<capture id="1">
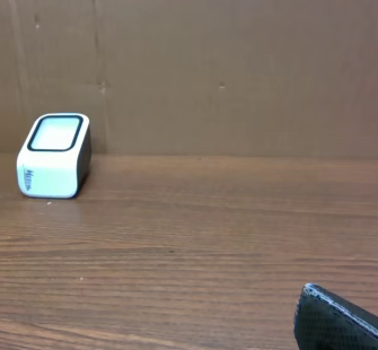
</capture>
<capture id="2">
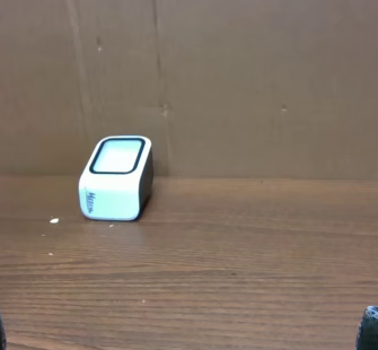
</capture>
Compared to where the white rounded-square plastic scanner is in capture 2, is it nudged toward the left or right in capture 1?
Left
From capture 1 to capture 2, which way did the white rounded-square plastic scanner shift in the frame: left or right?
Right
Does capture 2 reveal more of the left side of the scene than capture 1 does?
Yes
